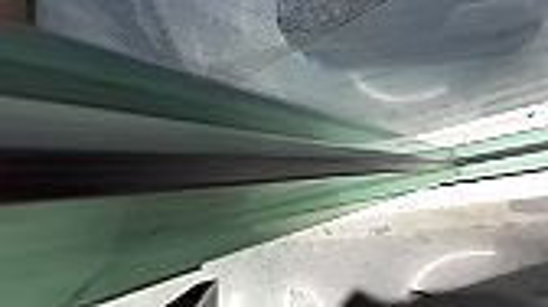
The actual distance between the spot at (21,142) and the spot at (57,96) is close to 2.8 cm.
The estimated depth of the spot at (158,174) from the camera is 11.5 cm.
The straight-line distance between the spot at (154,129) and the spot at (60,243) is 5.2 cm.
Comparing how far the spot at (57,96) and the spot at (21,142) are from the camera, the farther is the spot at (57,96).
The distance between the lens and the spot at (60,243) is 9.4 cm.
